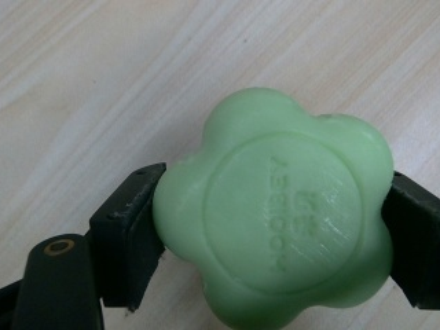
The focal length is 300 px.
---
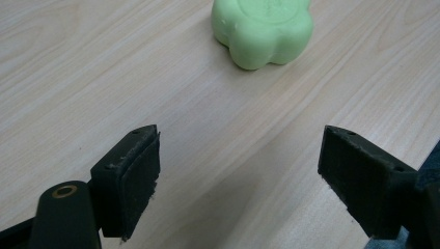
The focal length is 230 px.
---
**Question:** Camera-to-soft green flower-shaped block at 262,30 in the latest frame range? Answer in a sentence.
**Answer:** In camera coordinates, the soft green flower-shaped block at 262,30 in the latest frame has a depth of 129 millimeters.

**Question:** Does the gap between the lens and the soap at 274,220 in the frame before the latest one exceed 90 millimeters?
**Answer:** No.

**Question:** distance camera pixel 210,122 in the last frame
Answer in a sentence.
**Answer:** Pixel 210,122 in the last frame is at a depth of 146 millimeters.

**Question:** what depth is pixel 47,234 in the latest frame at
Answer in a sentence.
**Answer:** The camera's distance to pixel 47,234 in the latest frame comes out to 49 millimeters.

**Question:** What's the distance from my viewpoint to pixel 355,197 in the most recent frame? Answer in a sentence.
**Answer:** The distance from the camera to pixel 355,197 in the most recent frame is 76 millimeters.

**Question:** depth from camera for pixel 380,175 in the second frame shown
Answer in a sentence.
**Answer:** Relative to the camera, pixel 380,175 in the second frame shown sits at a depth of 66 millimeters.

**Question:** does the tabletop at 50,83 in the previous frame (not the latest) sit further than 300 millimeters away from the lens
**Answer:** No.

